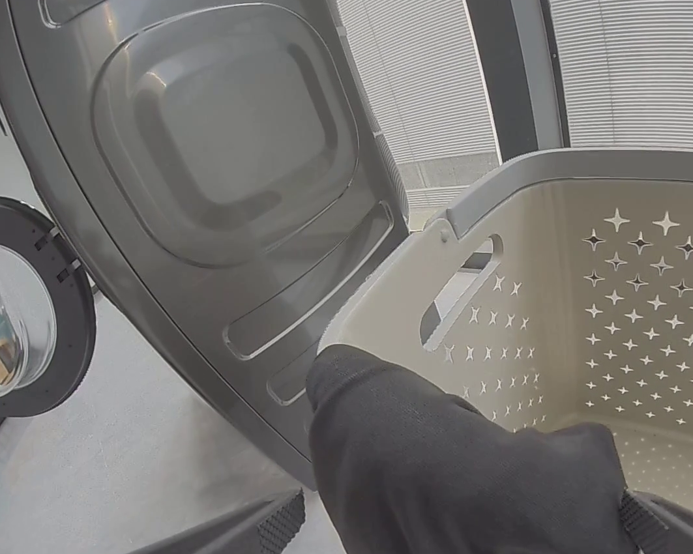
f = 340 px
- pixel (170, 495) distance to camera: 61.7 centimeters
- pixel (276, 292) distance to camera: 40.1 centimeters
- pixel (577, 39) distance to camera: 41.3 centimeters
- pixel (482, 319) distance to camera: 23.6 centimeters
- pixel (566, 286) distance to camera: 27.4 centimeters
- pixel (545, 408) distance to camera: 33.0 centimeters
